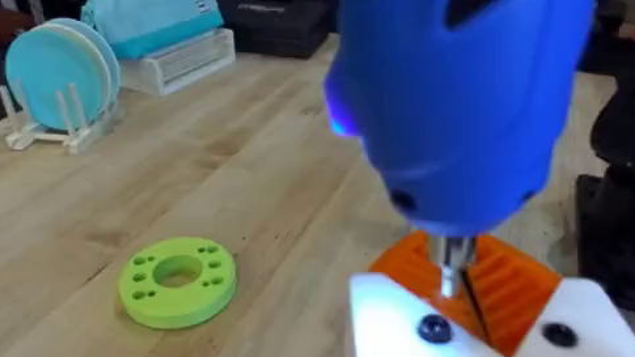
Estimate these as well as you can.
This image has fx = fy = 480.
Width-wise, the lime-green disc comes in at 4 inches.
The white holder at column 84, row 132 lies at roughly 22 inches from the camera.
